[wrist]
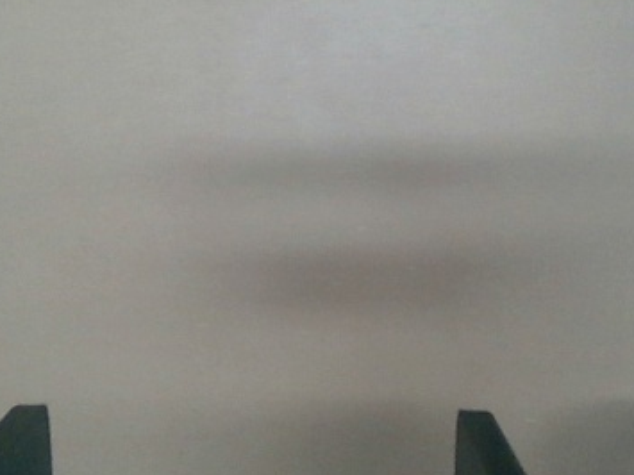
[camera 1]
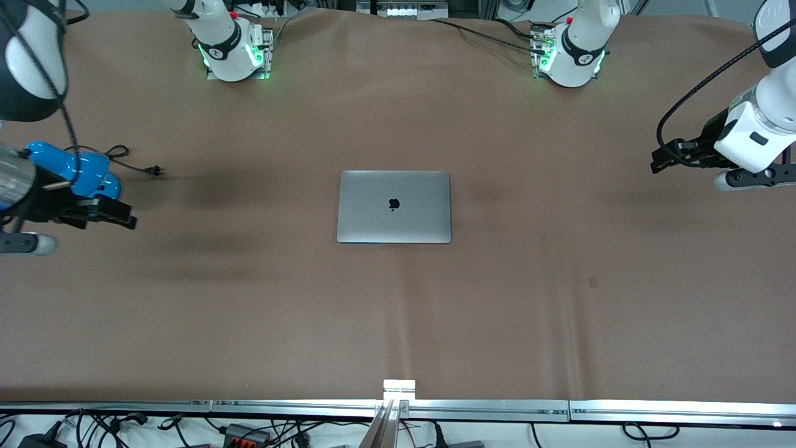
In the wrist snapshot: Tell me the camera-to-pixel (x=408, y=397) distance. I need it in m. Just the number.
0.557
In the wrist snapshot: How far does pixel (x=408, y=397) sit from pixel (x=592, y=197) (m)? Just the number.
0.208
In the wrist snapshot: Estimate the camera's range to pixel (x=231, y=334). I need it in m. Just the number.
0.555
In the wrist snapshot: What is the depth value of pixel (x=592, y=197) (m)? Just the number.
0.513
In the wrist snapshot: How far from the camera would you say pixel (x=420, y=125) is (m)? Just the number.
0.510
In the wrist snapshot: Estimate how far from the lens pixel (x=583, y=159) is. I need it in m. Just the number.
0.508
